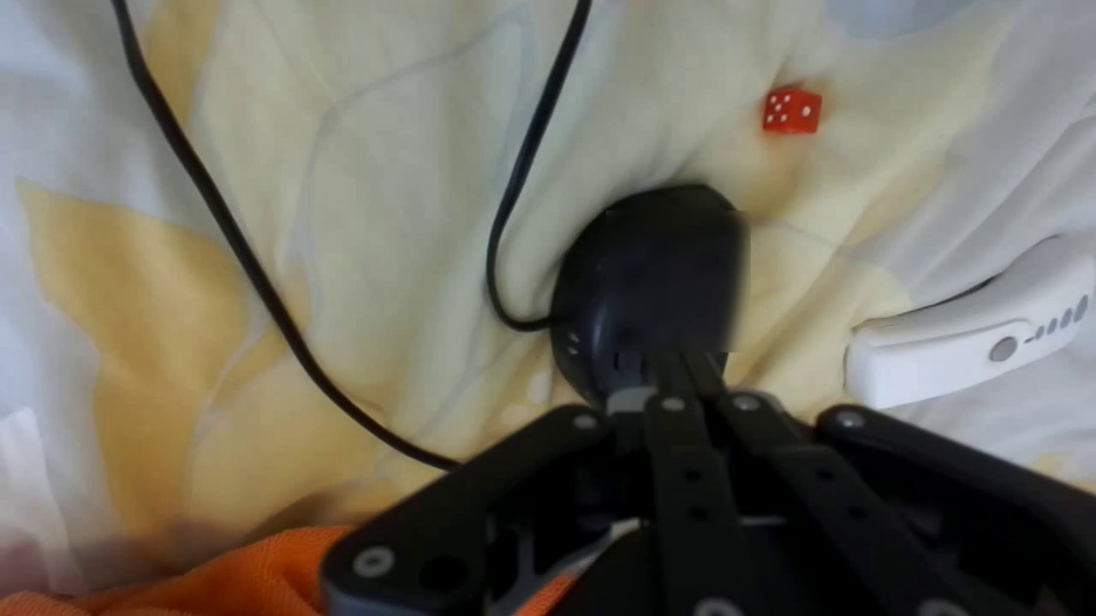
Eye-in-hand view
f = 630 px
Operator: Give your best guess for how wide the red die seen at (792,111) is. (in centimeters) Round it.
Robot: Approximately 2 cm
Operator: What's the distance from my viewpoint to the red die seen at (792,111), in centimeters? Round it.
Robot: Approximately 24 cm
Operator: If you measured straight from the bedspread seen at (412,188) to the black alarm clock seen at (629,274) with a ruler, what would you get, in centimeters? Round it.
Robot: Approximately 8 cm
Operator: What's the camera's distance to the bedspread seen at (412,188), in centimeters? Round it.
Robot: Approximately 22 cm
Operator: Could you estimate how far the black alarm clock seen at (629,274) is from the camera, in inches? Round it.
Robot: Approximately 9 in
